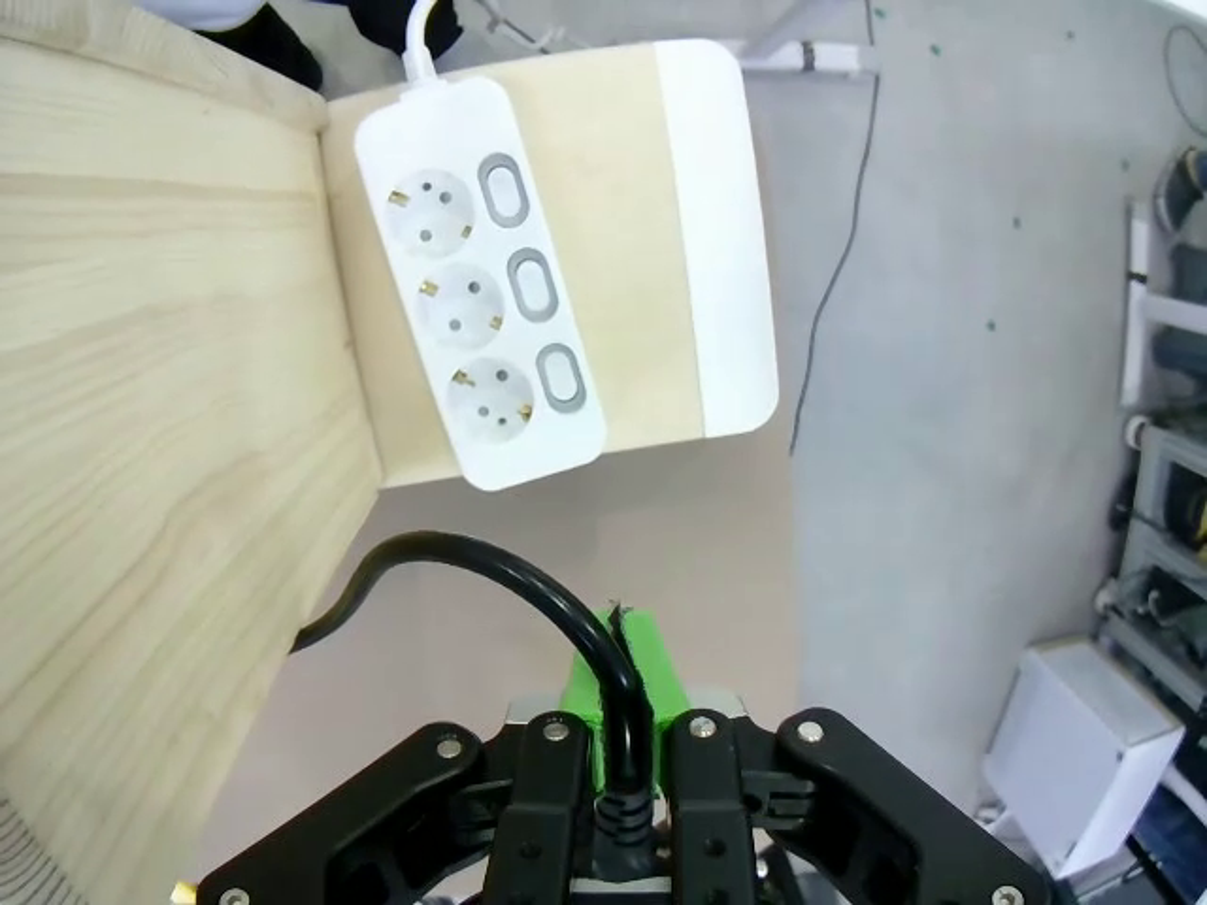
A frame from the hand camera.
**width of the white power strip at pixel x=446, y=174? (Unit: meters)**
0.069 meters

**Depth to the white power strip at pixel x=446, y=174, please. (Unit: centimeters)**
26.2 centimeters, roughly.

